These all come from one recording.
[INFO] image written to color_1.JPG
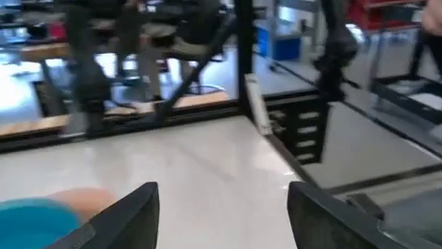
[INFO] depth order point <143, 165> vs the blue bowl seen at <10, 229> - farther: Point <143, 165>.
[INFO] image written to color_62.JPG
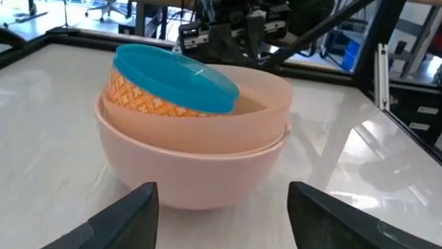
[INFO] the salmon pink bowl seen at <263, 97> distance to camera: 32.9 cm.
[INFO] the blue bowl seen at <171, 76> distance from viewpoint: 28.0 cm.
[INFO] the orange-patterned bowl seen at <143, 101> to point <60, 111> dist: 25.2 cm.
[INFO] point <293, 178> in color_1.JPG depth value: 56.2 cm.
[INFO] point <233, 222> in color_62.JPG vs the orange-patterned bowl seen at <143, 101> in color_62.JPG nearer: The orange-patterned bowl seen at <143, 101> in color_62.JPG.
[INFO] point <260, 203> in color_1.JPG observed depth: 50.0 cm.
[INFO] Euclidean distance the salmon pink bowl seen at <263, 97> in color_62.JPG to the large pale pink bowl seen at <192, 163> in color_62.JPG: 13.5 cm.
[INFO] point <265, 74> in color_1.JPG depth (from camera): 380.1 cm.
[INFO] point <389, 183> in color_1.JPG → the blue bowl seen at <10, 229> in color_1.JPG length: 213.7 cm.
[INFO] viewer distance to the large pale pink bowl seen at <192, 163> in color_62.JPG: 22.5 cm.
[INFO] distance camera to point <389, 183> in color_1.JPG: 200.8 cm.
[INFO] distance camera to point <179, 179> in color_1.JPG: 56.3 cm.
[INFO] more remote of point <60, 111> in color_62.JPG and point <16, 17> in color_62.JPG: Point <16, 17> in color_62.JPG.
